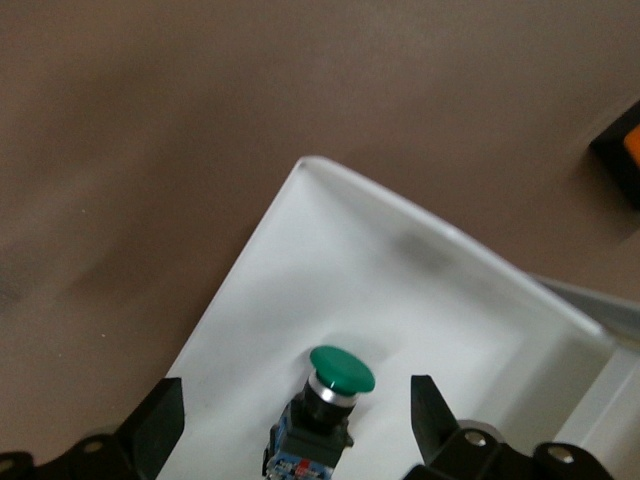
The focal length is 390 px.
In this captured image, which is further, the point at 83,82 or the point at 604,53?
the point at 604,53

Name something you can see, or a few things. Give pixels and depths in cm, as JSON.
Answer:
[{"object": "green button", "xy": [330, 401], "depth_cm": 25.7}]

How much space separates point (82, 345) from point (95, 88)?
7.49 inches

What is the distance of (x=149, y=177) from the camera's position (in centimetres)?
28.2

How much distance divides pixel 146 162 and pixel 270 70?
0.371 ft

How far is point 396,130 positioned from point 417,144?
20 millimetres

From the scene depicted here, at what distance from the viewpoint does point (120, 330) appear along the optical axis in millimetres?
295

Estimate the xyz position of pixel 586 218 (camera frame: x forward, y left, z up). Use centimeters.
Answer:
(32.3, -22.3, 1.9)

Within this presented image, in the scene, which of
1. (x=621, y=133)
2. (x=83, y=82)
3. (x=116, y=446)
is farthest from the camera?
(x=621, y=133)

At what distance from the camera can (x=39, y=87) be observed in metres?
0.267

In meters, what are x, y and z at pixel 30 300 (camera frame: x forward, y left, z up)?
(0.286, 0.217, -0.044)

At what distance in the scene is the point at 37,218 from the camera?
0.278 meters

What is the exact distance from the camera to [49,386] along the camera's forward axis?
0.295 meters

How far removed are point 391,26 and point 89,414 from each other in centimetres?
37.9

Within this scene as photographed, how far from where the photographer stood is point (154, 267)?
0.291 metres

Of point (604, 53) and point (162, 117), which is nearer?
point (162, 117)

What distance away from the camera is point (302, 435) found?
0.834 feet

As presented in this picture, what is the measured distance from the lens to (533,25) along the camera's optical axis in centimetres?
29.9
